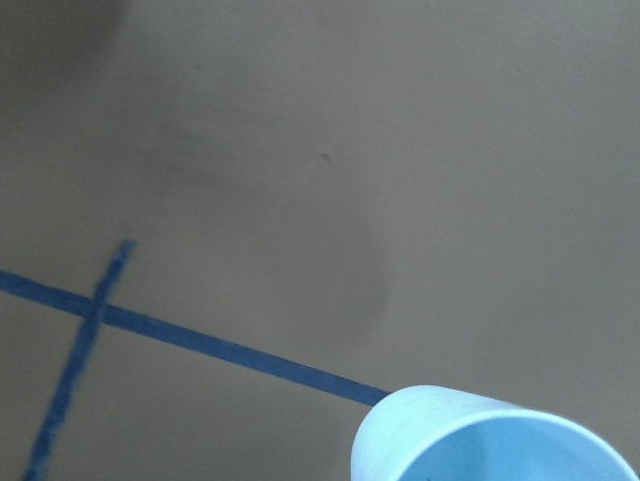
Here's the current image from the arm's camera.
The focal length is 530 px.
- point (76, 366) range from camera: 25.6 centimeters
- depth to point (263, 420): 26.8 centimeters
- dist point (263, 420) to point (540, 57): 23.4 centimeters
